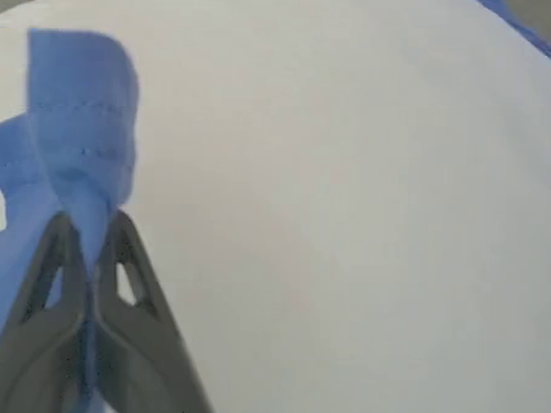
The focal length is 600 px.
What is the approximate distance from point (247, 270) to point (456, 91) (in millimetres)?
148

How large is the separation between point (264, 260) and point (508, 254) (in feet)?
0.348

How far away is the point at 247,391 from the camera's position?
0.779 ft

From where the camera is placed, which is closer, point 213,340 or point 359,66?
point 213,340

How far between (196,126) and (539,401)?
0.573 feet

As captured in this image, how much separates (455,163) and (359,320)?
0.306ft

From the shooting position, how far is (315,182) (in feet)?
0.933

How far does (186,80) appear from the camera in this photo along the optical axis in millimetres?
295

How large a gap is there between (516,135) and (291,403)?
6.81 inches

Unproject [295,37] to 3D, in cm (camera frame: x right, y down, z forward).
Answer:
(1.0, -8.9, 32.4)

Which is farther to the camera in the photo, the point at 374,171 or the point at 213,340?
the point at 374,171

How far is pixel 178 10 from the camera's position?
1.041ft

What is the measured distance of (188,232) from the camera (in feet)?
0.843

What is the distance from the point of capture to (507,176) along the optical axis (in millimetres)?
310

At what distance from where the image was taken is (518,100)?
0.329 m

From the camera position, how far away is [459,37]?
0.339 m

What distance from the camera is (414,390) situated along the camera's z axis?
0.257 metres

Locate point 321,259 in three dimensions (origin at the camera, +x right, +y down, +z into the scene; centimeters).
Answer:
(1.8, 2.2, 26.9)

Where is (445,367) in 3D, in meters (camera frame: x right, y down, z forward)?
(0.063, 0.061, 0.264)

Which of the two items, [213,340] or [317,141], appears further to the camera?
[317,141]

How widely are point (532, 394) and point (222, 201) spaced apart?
0.139 metres
